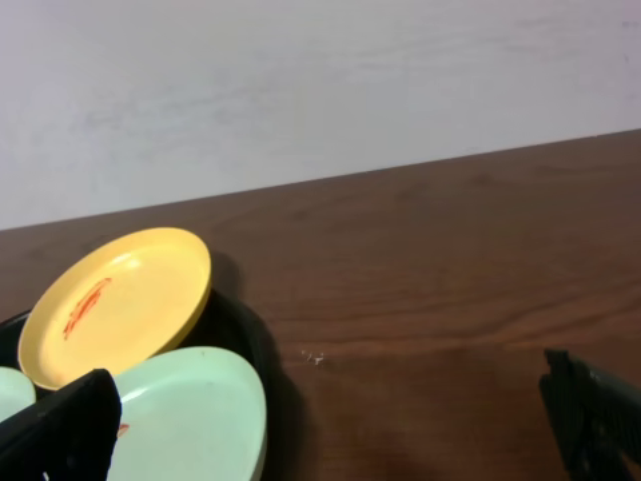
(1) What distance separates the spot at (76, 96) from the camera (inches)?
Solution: around 23.2 inches
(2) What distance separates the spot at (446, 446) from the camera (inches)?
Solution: around 9.9 inches
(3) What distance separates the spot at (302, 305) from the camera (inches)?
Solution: around 15.4 inches
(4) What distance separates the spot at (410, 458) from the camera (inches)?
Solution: around 9.9 inches
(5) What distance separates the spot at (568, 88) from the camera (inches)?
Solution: around 20.6 inches
